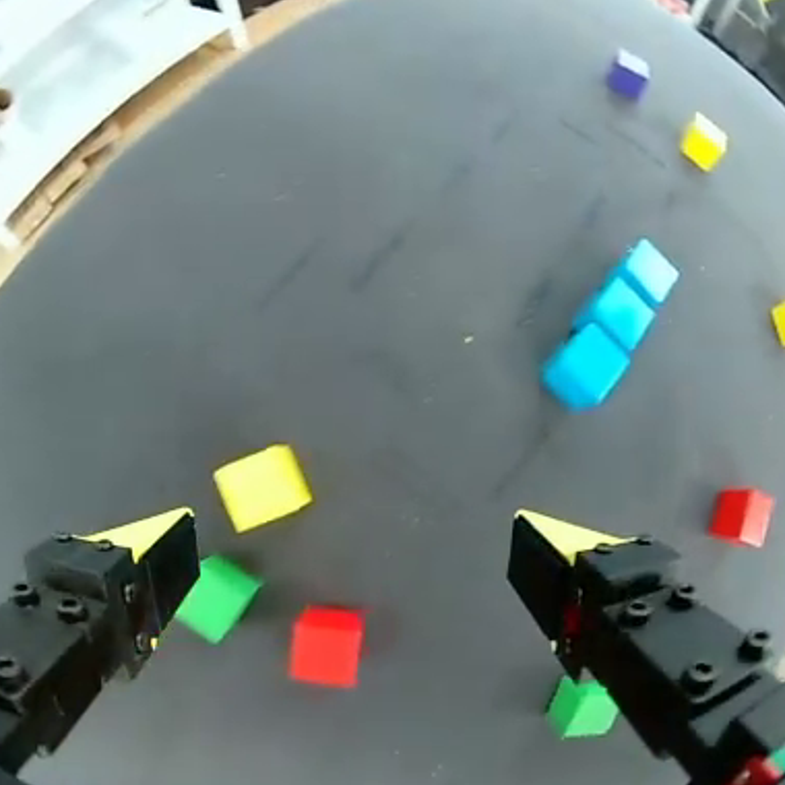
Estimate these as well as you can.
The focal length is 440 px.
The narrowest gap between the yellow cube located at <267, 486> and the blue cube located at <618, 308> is 15.7 cm.
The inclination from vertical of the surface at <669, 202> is 90°.
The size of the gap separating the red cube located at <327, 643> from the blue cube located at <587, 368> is 14.8 cm.
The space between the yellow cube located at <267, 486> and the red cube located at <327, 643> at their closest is 4.7 cm.
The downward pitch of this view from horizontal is 80°.
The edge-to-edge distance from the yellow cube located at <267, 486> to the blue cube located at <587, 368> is 13.1 cm.
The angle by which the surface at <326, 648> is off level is 4°.
